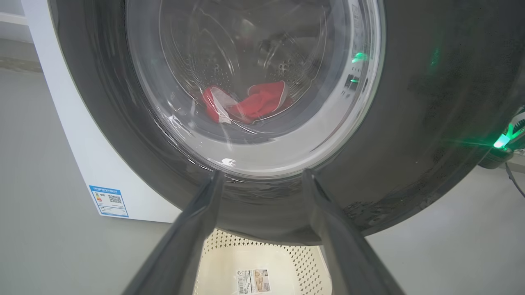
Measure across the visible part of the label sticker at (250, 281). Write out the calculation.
True size ~ 7.4 cm
Opposite edges: (237, 282), (268, 280)
Apparent size = sqrt((268 - 237)**2 + (282 - 280)**2) = 31 px
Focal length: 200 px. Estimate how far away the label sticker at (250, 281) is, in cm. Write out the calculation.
Distance from the camera = focal length * true size / apparent size = 200 * 7.4 / 31 = 47.7 cm
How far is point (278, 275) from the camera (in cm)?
48.6
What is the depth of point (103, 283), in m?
0.40
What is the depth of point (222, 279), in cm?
45.2
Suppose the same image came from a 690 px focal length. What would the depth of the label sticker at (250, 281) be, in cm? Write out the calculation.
Distance from the camera = focal length * true size / apparent size = 690 * 7.4 / 31 = 164.7 cm
